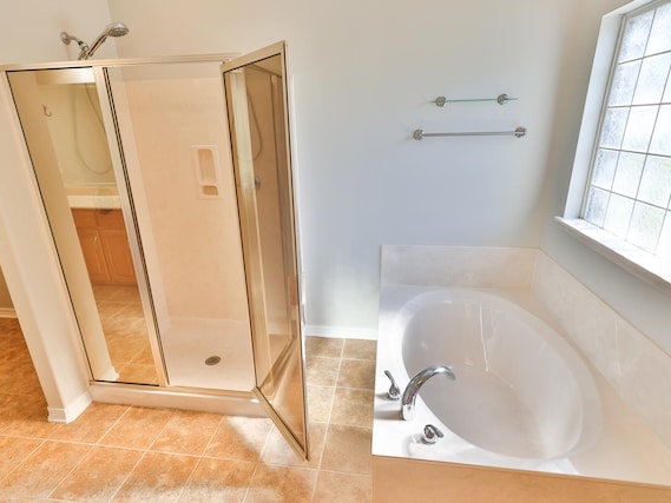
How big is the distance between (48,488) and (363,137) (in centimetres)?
235

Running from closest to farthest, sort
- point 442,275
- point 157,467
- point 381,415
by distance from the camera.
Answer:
1. point 381,415
2. point 157,467
3. point 442,275

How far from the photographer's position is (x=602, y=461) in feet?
3.94

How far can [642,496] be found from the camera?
1.15m

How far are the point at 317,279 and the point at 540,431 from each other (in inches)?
60.9

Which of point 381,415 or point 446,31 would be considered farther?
point 446,31

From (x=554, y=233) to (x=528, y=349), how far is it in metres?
0.68

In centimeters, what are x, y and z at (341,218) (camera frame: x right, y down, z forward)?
(4, -22, 246)

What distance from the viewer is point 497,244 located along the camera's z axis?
2.37 metres

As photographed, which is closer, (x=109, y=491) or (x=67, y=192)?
(x=109, y=491)

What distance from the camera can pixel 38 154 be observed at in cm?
175

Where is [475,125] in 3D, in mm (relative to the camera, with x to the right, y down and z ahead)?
(809, -727, 2142)

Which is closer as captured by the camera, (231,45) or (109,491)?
(109,491)

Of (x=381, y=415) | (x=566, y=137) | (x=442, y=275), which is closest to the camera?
(x=381, y=415)

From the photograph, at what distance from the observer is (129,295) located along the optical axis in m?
2.14

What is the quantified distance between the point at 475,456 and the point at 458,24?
6.81 feet

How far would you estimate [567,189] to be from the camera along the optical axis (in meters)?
1.98

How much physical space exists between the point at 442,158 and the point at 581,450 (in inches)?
62.6

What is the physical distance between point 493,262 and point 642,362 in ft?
3.49

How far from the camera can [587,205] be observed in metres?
1.94

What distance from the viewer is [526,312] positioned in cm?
211

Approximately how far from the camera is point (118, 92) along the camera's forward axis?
234 cm

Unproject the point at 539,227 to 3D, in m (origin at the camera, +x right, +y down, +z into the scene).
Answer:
(1.26, -0.15, 2.30)
